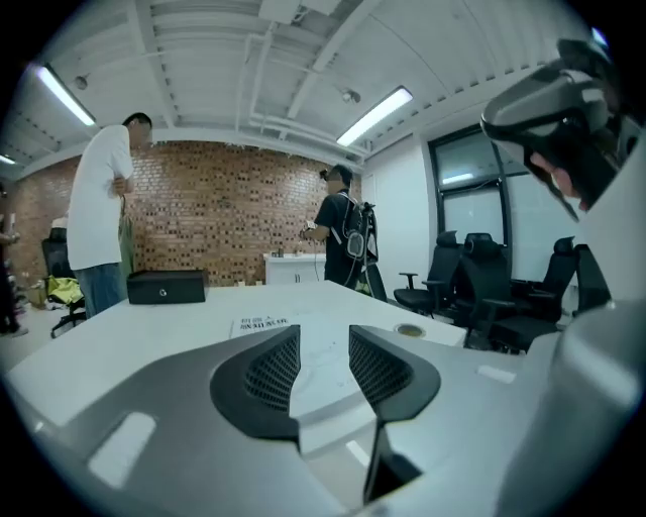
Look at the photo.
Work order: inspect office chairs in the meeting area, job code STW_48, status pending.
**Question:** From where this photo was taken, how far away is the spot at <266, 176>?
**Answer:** 6.5 feet

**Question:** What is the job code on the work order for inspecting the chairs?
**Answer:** STW_48

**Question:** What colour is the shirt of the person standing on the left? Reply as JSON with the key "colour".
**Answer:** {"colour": "white"}

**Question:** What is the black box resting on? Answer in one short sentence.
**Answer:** The black box is on the white table.

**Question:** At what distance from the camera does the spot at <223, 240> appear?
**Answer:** 5.8 feet

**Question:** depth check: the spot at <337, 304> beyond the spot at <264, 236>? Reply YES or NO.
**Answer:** NO

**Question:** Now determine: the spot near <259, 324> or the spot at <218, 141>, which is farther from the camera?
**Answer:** the spot at <218, 141>

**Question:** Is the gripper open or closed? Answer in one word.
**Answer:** Open

